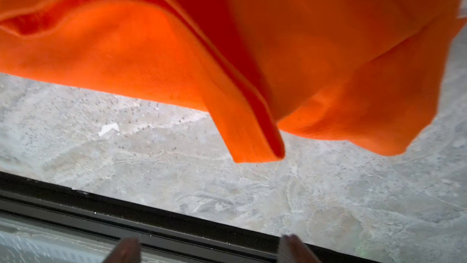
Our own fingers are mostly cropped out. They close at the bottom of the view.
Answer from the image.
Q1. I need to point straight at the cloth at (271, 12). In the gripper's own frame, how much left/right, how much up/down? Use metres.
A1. 0.029 metres right / 0.076 metres up.

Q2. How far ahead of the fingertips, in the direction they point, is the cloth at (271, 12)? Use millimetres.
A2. Roughly 52 millimetres.

